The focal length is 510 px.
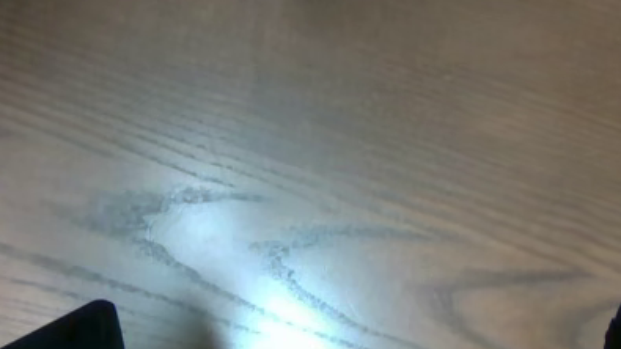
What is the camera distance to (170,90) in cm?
30.0

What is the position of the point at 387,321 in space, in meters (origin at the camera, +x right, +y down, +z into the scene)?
(0.051, 0.096, 0.336)

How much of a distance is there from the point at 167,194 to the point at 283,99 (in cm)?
8.9

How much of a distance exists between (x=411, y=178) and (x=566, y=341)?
165 millimetres

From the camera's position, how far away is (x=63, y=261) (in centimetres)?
32.2

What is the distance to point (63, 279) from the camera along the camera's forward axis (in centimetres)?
32.4

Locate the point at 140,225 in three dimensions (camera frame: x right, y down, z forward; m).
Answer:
(-0.100, 0.030, 0.318)

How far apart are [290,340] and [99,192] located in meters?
0.148

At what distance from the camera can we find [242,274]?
32.6 cm

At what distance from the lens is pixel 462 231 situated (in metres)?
0.323

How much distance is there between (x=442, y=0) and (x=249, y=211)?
17.1cm

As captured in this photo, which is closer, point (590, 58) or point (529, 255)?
point (590, 58)

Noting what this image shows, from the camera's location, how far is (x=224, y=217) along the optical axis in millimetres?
318

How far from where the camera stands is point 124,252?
1.054 feet

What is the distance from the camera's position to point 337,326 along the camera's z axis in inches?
13.23

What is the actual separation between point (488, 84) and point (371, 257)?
0.428 feet

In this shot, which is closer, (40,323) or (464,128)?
(464,128)

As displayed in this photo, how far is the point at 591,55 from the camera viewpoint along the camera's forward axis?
299mm

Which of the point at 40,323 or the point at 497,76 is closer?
the point at 497,76

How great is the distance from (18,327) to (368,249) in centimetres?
21.7

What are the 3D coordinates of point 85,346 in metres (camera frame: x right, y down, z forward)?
(-0.037, 0.028, 0.090)
